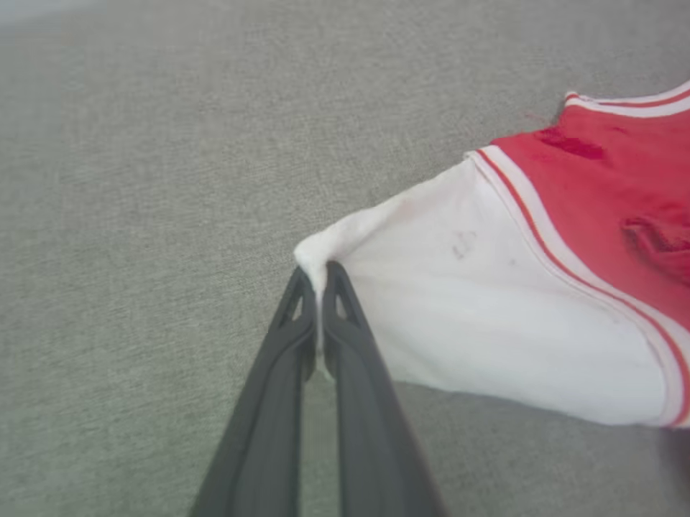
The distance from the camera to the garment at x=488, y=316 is 0.134 metres.
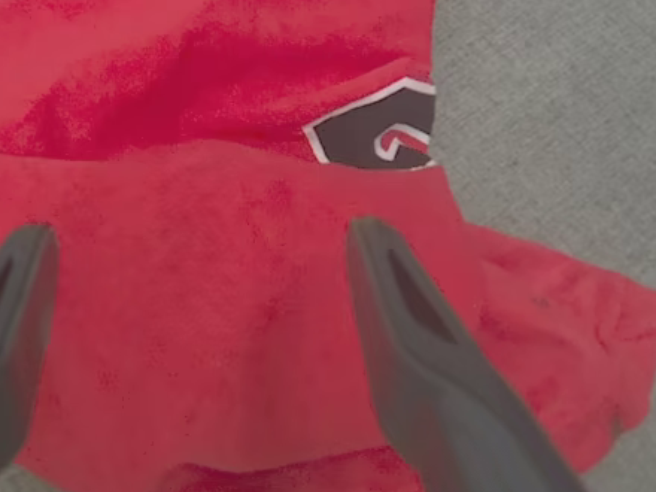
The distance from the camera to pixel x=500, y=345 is 0.184 metres.
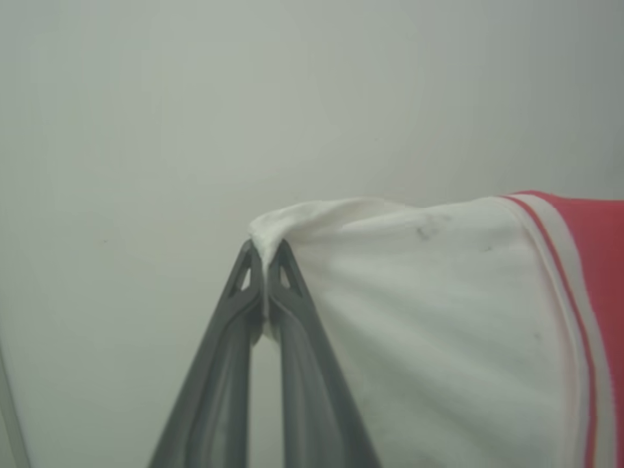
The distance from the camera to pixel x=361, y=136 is 0.672 metres.
